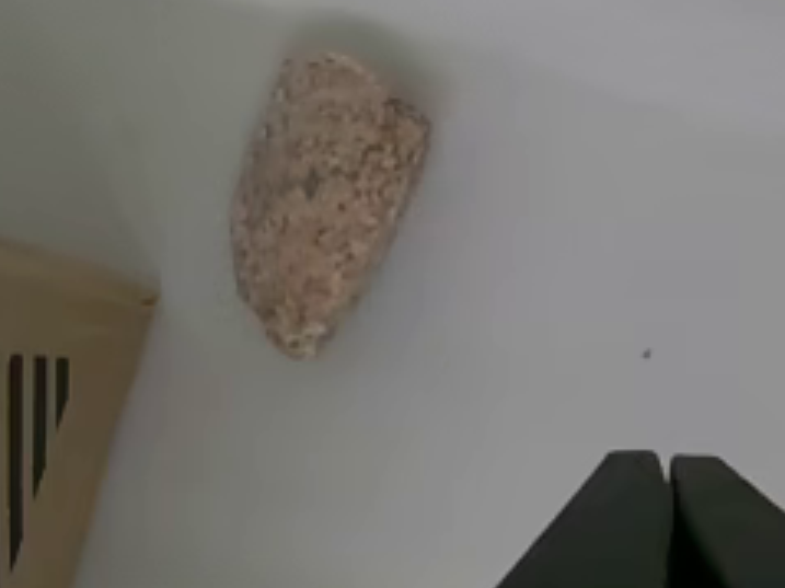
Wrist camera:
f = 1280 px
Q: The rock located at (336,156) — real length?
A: Roughly 64 mm.
